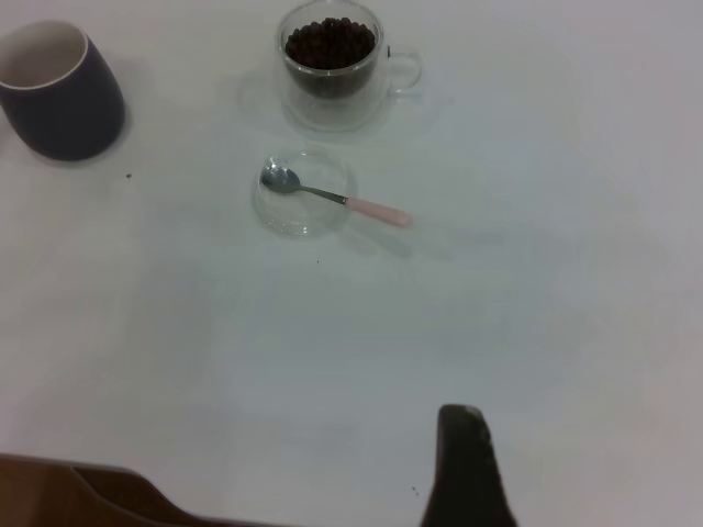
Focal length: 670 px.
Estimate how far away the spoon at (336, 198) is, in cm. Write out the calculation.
True size ≈ 13.3 cm
Opposite edges: (261, 173), (410, 223)
Apparent size = √((410 − 261)² + (223 − 173)²) = 157 px
Distance = focal length × true size ÷ apparent size = 670 × 13.3 ÷ 157 = 56.8 cm
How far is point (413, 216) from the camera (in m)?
0.543
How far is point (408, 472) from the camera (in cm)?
44.8
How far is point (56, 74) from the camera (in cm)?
55.9
